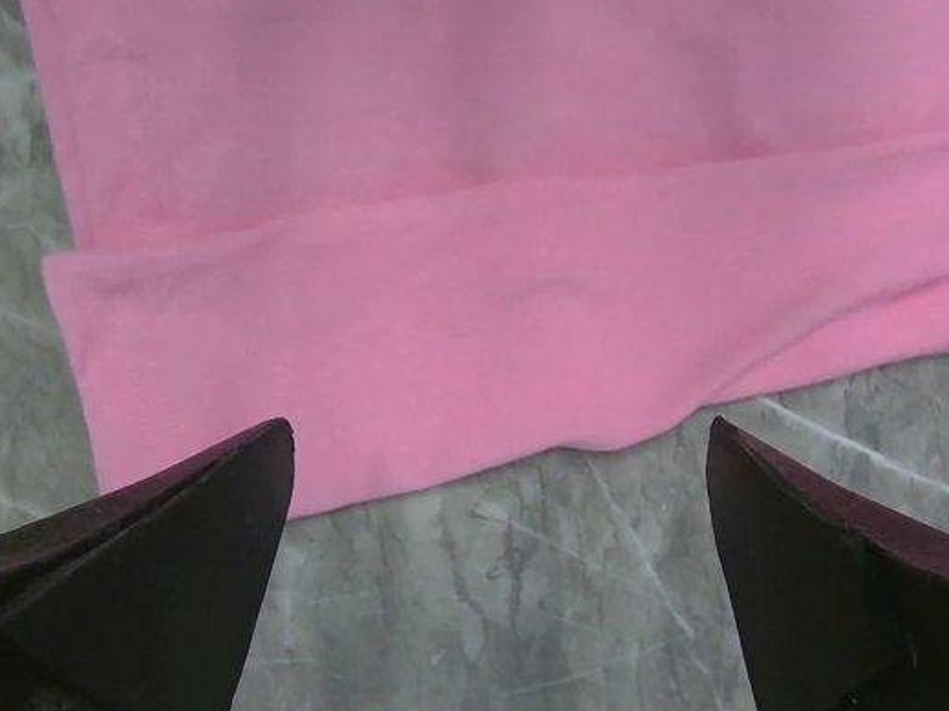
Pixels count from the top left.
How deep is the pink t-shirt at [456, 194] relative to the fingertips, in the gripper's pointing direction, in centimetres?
Approximately 10.0 cm.
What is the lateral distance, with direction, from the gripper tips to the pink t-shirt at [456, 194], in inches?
Left: 0.6 in.
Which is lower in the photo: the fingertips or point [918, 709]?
Point [918, 709].
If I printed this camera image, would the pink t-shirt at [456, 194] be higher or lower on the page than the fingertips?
Higher.
